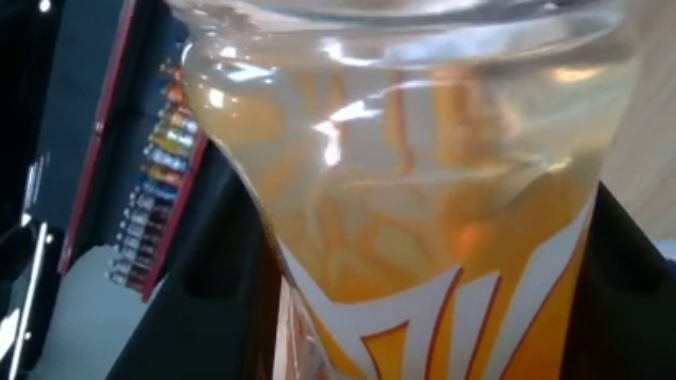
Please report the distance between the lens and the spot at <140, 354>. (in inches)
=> 2.9in
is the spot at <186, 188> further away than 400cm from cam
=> no
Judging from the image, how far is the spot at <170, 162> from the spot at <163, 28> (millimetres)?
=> 467mm
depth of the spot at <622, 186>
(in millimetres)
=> 305mm
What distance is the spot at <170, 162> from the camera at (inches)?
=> 75.8in
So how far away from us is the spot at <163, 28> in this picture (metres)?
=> 1.730m
